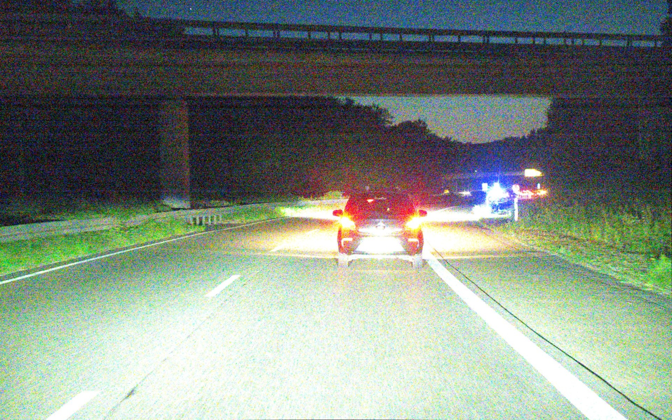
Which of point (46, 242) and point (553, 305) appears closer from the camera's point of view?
point (553, 305)

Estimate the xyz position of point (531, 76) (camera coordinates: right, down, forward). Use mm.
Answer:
(8397, -5445, 50860)

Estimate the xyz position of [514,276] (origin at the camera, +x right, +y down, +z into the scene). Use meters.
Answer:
(3.14, 1.22, 20.83)

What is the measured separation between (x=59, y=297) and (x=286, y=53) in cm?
2934

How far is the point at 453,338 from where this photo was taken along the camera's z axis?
1224 centimetres

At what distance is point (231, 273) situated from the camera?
20977 millimetres

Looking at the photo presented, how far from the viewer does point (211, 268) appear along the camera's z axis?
2211cm

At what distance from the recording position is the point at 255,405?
332 inches

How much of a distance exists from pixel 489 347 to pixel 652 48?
141 ft

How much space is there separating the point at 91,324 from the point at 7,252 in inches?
323

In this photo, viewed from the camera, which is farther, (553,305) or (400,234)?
(400,234)

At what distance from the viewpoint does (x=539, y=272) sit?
2186 centimetres

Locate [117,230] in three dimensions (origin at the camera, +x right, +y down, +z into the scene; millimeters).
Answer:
(-5634, 641, 31257)

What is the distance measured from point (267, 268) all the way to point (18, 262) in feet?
14.7

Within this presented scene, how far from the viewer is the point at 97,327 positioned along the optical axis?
42.9ft

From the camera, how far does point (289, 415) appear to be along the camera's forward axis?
26.4ft

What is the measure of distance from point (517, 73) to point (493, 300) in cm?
3523

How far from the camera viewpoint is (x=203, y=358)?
10.8 metres

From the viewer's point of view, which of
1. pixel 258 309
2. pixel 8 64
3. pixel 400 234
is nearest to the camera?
pixel 258 309

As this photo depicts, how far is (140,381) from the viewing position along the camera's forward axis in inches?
370

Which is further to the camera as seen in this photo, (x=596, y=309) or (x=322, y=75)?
(x=322, y=75)

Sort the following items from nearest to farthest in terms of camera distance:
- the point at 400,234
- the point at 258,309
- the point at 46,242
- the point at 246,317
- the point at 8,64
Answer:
the point at 246,317, the point at 258,309, the point at 400,234, the point at 46,242, the point at 8,64

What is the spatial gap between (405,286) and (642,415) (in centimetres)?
1045
